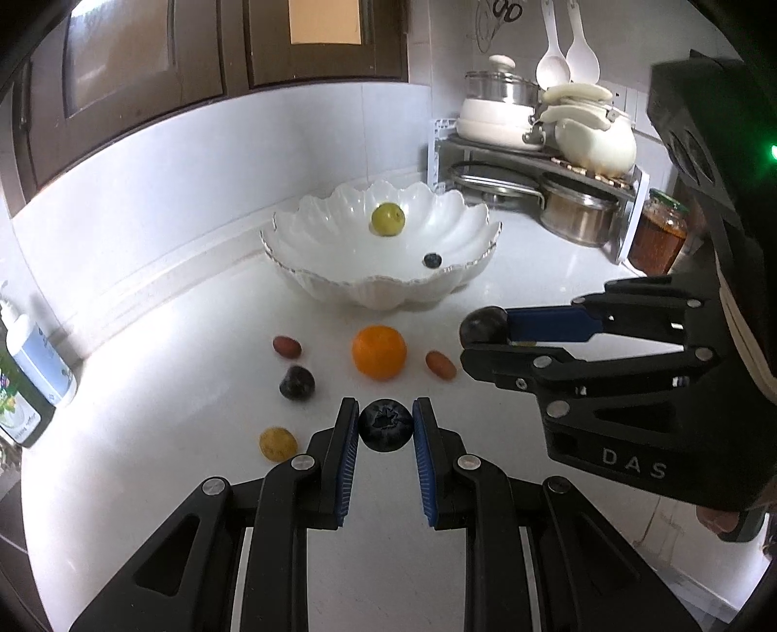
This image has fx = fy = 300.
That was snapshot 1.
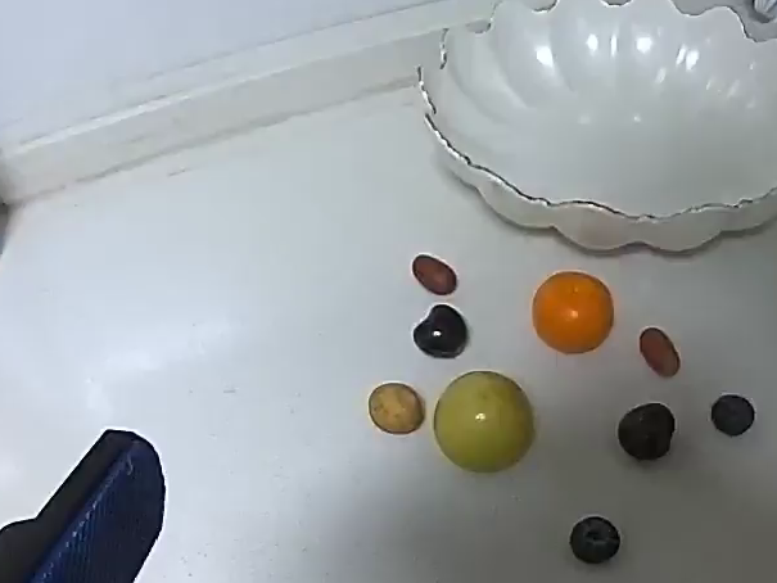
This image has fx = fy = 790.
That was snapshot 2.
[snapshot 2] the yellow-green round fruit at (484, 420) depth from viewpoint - 35.4 cm
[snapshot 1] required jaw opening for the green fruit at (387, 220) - 5.0 cm
